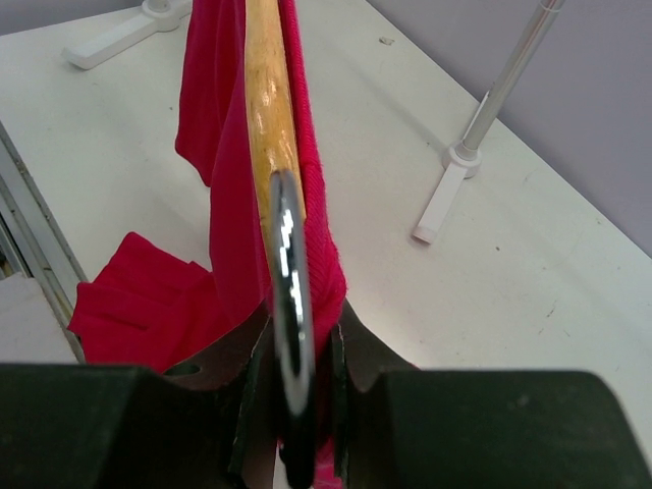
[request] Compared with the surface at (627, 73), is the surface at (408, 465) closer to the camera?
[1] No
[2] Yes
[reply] 2
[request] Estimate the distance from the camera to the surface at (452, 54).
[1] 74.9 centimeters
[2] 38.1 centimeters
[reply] 1
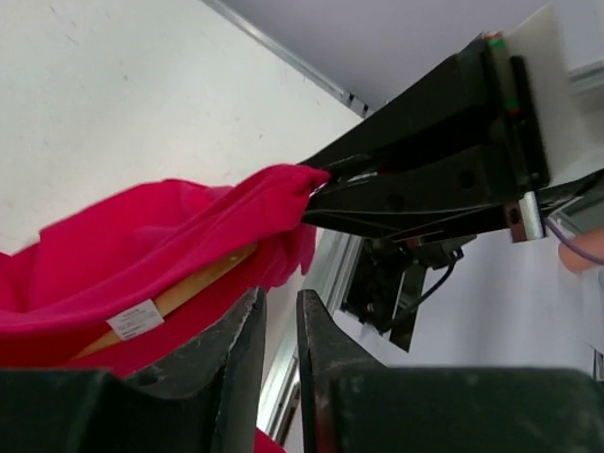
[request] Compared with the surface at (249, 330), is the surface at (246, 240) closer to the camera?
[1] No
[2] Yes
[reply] 1
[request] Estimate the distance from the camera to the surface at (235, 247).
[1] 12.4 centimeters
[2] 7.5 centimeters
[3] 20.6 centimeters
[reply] 3
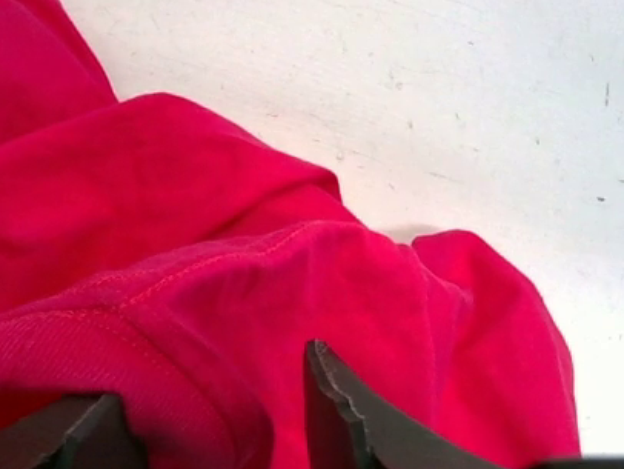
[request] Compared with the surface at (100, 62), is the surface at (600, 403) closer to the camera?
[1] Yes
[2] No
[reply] 2
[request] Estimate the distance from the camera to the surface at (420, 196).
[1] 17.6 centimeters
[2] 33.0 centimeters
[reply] 2
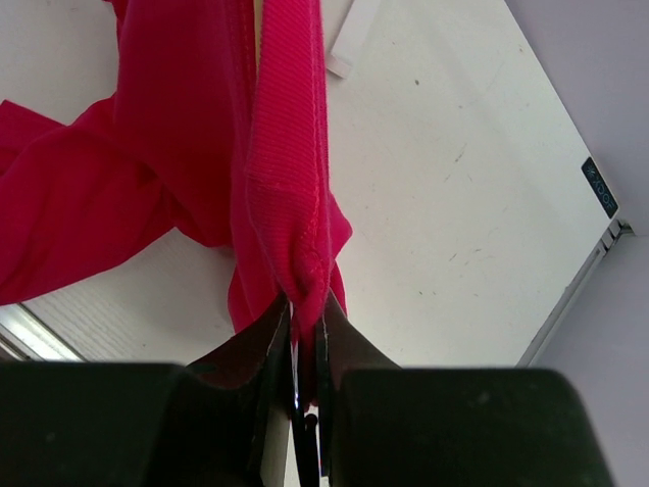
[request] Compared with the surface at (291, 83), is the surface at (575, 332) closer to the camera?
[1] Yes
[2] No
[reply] 2
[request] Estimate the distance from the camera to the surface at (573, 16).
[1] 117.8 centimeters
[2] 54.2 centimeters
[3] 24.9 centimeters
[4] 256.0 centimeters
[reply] 2
